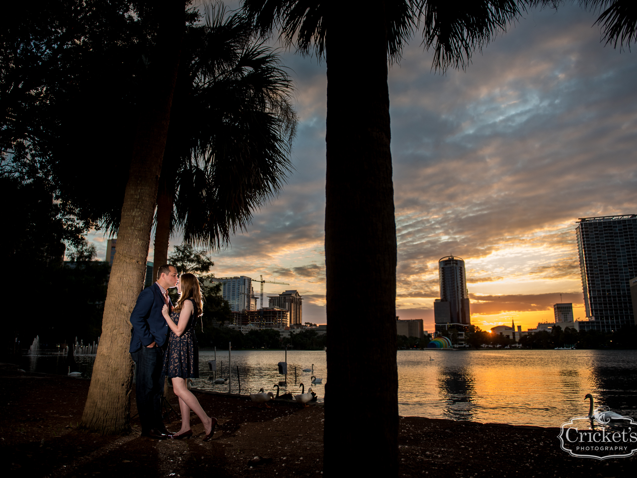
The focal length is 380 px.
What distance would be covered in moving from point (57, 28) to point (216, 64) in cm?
378

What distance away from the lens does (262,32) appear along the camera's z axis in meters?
4.11

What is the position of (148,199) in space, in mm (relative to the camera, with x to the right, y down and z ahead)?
(-2026, -475, 4493)

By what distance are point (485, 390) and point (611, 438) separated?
18.4 m

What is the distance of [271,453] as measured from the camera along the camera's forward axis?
3.73 meters

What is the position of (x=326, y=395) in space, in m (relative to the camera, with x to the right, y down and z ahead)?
(0.03, 0.62, 1.52)

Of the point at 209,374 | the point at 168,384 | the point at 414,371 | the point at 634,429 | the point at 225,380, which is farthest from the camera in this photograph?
the point at 414,371

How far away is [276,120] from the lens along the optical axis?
705 cm

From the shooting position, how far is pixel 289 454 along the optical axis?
3.69m

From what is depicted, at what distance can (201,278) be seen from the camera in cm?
1904

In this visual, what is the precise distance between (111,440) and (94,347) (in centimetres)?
7721

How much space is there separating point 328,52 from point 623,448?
5529mm

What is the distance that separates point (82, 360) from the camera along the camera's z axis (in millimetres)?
39429

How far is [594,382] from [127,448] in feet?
104

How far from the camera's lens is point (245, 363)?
55.0m

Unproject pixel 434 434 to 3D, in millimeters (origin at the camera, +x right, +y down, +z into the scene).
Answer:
(1520, 2574, 5105)

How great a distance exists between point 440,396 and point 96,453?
18.7m

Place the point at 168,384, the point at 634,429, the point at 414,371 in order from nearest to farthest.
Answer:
the point at 634,429 < the point at 168,384 < the point at 414,371

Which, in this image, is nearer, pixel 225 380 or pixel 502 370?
pixel 225 380

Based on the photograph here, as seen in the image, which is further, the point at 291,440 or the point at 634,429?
the point at 634,429

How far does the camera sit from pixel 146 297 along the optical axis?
3.94 m

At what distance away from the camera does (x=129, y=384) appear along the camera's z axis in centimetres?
412

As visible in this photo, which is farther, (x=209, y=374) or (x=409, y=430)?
(x=209, y=374)
